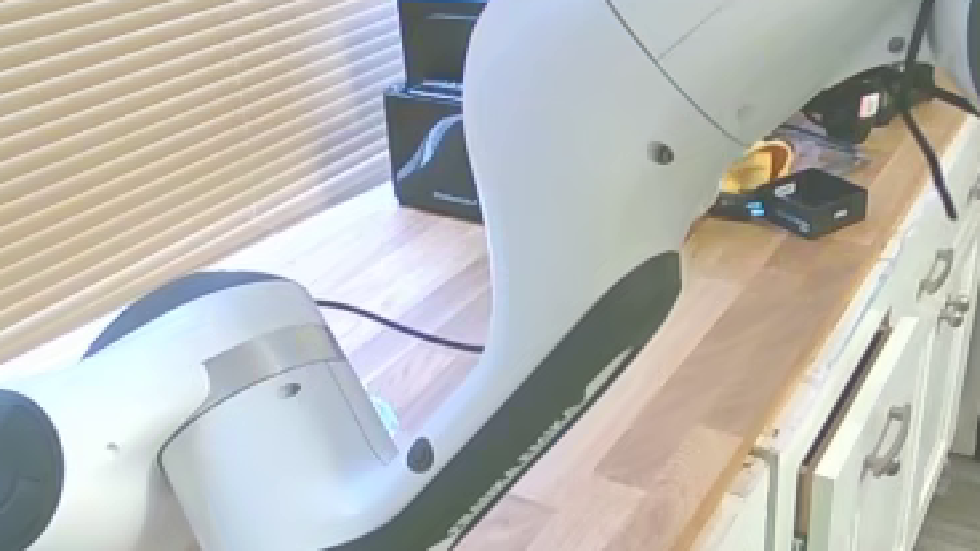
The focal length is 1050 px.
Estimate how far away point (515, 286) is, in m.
0.382
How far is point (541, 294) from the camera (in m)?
0.378
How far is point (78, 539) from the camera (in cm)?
42.8
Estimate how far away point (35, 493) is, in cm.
41.4
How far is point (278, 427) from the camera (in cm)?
44.9
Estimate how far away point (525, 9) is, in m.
0.361
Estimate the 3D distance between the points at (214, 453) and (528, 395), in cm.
15.0
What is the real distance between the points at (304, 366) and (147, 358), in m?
0.065
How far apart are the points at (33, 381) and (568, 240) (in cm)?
23.3
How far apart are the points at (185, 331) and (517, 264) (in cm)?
17.0
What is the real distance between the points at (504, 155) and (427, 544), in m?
0.165
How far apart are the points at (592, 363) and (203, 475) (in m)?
0.185
